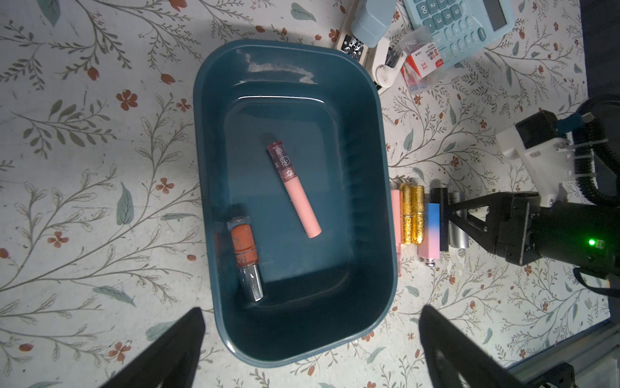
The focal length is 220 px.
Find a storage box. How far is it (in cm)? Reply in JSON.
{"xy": [365, 141], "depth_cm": 23.5}
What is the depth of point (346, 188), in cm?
26.1
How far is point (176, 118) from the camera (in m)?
0.211
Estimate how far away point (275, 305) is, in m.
0.229
